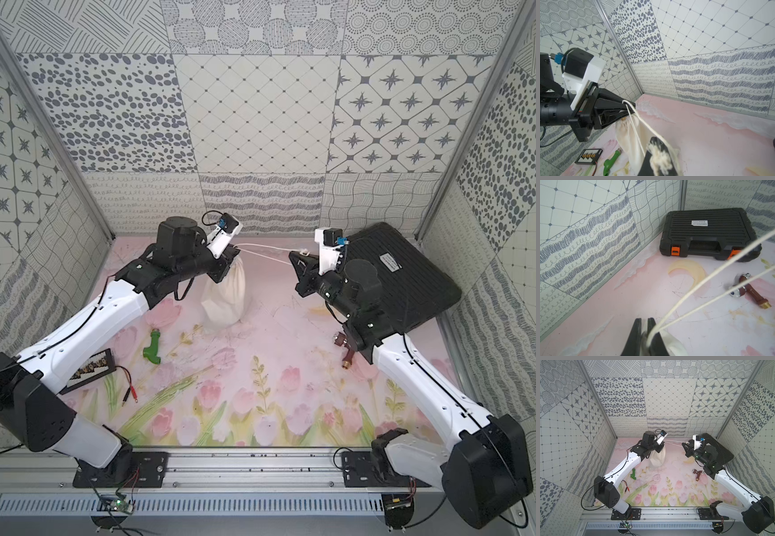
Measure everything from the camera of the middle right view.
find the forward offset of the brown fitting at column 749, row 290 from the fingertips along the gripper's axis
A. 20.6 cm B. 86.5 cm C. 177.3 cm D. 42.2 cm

A

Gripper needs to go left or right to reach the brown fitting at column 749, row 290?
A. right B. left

A

